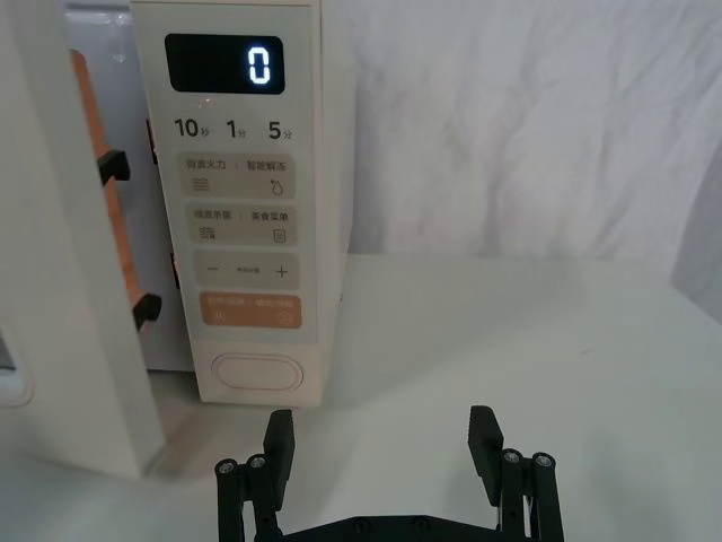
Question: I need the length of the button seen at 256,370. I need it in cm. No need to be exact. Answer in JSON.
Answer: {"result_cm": 6}

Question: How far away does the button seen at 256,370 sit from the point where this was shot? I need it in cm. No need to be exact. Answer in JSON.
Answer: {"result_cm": 28}

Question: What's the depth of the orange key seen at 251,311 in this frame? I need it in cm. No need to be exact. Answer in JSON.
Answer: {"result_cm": 26}

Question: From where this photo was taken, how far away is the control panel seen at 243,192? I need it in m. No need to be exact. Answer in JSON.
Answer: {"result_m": 0.23}

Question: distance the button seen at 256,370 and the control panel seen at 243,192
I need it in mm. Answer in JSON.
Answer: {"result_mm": 116}

